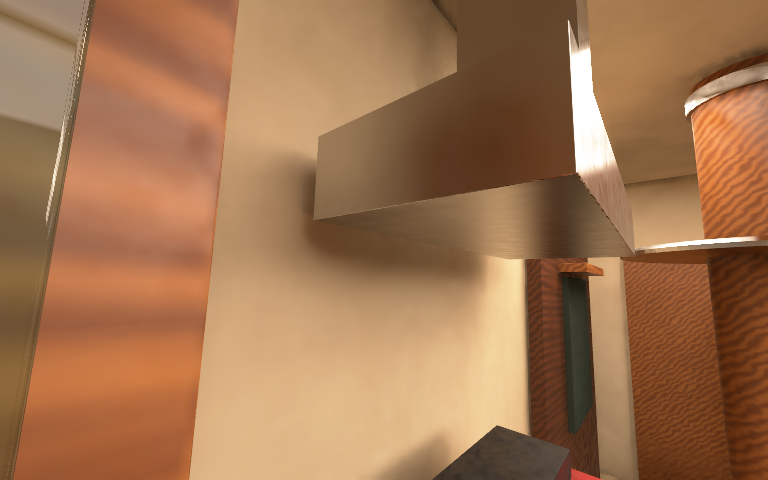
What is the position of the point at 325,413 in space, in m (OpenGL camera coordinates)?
(-0.137, -0.407, -0.723)

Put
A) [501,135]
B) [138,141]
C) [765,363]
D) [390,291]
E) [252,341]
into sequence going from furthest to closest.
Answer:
1. [765,363]
2. [390,291]
3. [252,341]
4. [501,135]
5. [138,141]

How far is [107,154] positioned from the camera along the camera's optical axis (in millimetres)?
134

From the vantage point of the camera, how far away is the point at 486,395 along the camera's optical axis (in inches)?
54.05

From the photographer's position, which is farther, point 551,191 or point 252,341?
point 252,341

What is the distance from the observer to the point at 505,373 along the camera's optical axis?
5.092 ft

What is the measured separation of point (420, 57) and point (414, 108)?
81.7 centimetres

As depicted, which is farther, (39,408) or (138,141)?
(138,141)

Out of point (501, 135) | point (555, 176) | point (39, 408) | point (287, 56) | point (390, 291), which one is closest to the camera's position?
point (39, 408)

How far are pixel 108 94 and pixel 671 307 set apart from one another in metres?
4.04

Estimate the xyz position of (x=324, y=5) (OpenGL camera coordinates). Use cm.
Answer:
(-15.5, 61.2, -80.4)

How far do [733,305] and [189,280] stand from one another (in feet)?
6.94

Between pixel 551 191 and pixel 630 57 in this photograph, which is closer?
pixel 551 191

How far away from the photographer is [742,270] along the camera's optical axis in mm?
1376

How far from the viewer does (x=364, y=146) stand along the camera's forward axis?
0.55m

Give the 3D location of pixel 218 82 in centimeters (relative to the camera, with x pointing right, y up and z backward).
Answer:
(-9.2, 8.7, -17.1)

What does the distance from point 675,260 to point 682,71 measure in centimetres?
100.9

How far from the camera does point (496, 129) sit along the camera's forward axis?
386 mm

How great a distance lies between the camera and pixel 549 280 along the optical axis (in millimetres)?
1920

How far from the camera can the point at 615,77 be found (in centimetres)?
164.9

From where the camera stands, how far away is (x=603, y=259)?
3.37 m

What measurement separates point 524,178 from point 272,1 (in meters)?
0.70

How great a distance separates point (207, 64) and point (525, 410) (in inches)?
82.24
